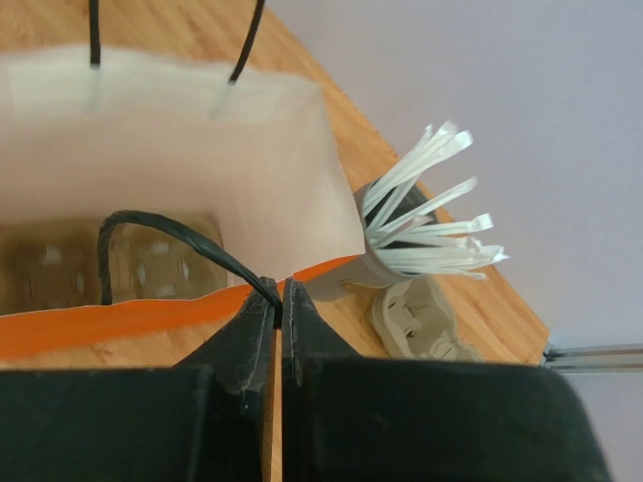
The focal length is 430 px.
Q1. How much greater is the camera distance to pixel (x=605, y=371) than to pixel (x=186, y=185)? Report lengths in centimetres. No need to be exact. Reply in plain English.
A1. 33 centimetres.

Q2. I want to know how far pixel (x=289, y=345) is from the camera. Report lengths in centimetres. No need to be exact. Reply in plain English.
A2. Looks like 9 centimetres.

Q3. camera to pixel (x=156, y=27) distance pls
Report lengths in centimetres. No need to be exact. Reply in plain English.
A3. It's roughly 53 centimetres from the lens.

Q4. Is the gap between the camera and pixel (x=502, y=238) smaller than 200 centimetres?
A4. Yes

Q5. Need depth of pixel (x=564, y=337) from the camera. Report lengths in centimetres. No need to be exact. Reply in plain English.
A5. Depth: 77 centimetres.

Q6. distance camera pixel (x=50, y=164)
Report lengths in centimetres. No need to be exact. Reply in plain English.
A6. Close to 32 centimetres.

